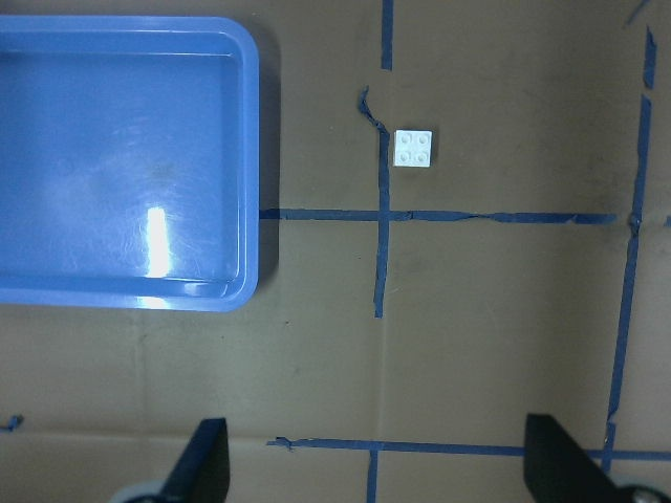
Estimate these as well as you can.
estimated depth of the tray located at <253, 157>: 17.1 in
estimated depth of the surface at <621, 91>: 17.4 in
estimated depth of the surface at <518, 376>: 19.1 in
estimated depth of the surface at <431, 243>: 18.5 in
estimated depth of the surface at <229, 219>: 18.7 in
estimated depth of the surface at <446, 255>: 18.5 in
camera-to-surface at <18, 123> distance: 18.5 in
3D distance between the tray located at <253, 157> and the surface at <621, 91>: 13.3 in
